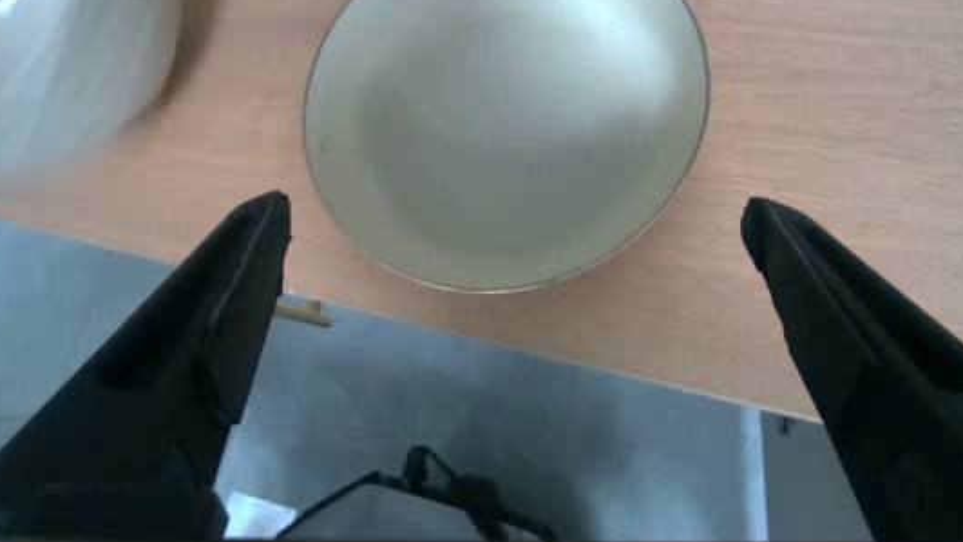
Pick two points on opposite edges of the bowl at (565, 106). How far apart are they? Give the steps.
Physical size ≈ 13.7 cm
Endpoints: (305, 106), (706, 106)
Size in pixels = 706 − 305 = 401 px
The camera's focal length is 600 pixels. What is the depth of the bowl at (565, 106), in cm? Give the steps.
Depth = focal length × physical size / size in pixels = 600 × 13.7 / 401 = 20.5 cm
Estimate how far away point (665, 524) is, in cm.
85.3
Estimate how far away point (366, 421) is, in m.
0.992
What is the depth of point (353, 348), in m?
1.026
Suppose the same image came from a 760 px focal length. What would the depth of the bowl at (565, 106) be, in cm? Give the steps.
Depth = focal length × physical size / size in pixels = 760 × 13.7 / 401 = 26.0 cm
